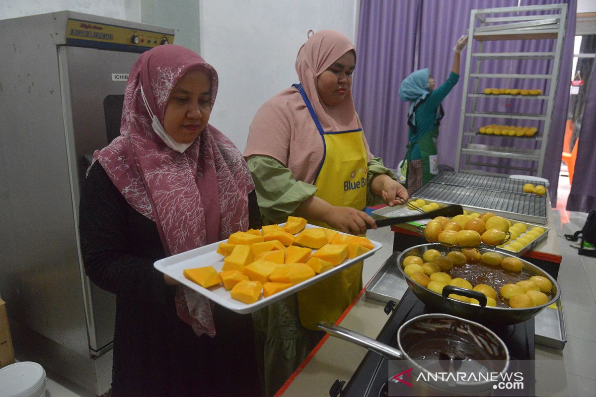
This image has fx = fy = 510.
1. how long is the thing, the white rectangular tray
Give it in centimetres.
Around 42.1 cm, longest side.
2. Distance of the floral patterned hijab at (175, 176) from the lens (centimetres)?
116.0 cm or so.
3. Looking at this photo, is the white rectangular tray or the white face mask under chin farther from where the picture was taken?
The white face mask under chin is more distant.
4. What's the z-distance of the orange squash piece at (291, 273) from the camera (centimetres)?
Depth: 90.5 cm.
